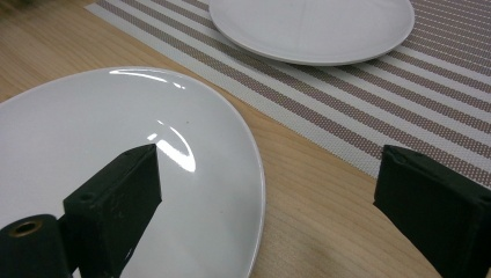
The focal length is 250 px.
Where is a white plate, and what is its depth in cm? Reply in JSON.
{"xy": [306, 31], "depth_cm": 24.8}
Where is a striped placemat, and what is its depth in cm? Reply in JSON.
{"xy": [407, 100], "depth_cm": 19.8}
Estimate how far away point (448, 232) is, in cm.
6.7
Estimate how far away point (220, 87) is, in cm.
21.1
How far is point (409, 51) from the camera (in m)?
0.234
